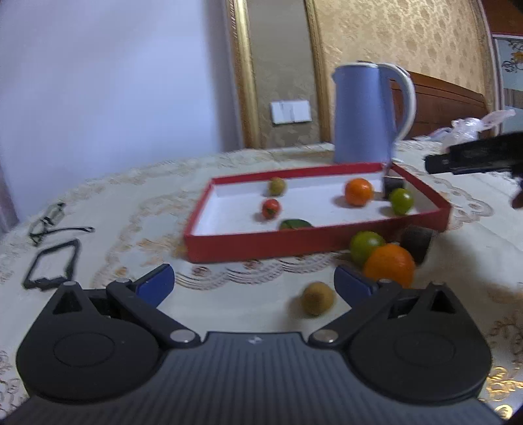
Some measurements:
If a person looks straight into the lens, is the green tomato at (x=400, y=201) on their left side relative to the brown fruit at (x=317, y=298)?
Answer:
yes
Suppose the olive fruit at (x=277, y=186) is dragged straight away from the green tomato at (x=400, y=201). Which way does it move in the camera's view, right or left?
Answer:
left
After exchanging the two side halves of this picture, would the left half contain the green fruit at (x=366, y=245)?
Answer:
yes
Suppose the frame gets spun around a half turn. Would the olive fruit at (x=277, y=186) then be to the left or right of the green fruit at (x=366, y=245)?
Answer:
right
